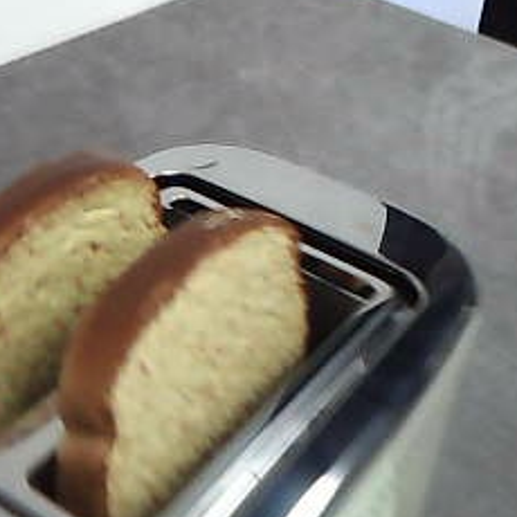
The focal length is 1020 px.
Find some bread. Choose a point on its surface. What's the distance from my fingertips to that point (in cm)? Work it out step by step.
Where the fingertips would meet: at (278, 430), depth: about 13.3 cm
Bread: at (196, 333), depth: about 29.6 cm
Forward = object depth - fingertip depth = 29.6 - 13.3 = 16.3 cm
Right of the fingertips: about -2.4 cm
Down from the fingertips: about 0.5 cm
Distance = sqrt(forward^2 + right^2 + down^2) = sqrt(16.3^2 + (-2.4)^2 + 0.5^2) = 16.5 cm
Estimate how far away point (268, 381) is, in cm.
33.5
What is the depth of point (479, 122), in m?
0.888
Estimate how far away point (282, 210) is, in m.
0.403
